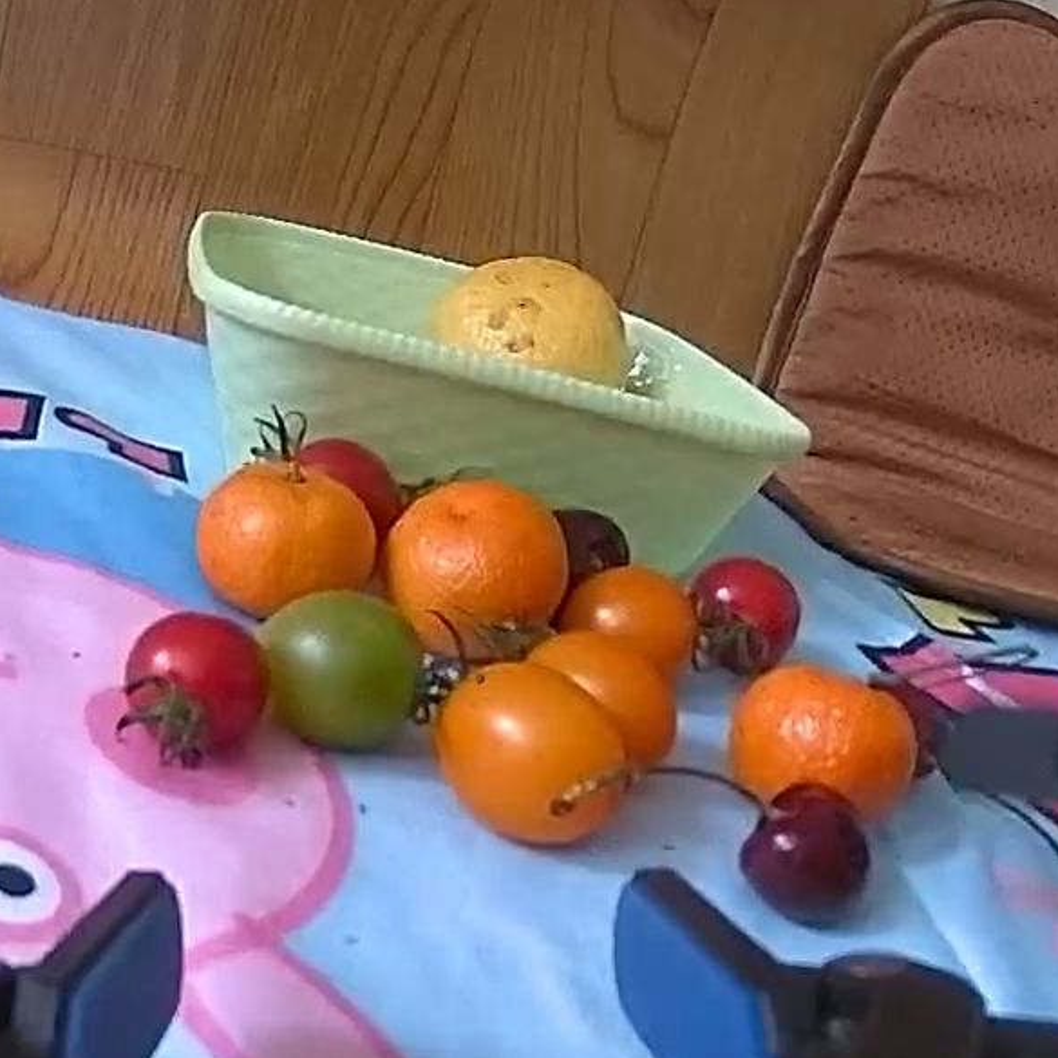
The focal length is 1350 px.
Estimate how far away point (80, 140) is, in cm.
48.8
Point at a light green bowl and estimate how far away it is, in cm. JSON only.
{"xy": [311, 321], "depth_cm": 30.9}
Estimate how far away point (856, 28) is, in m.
0.500
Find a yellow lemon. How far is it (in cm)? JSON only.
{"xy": [543, 311], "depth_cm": 42.7}
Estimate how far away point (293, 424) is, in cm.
32.7
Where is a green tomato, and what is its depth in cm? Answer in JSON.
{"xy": [342, 655], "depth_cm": 24.1}
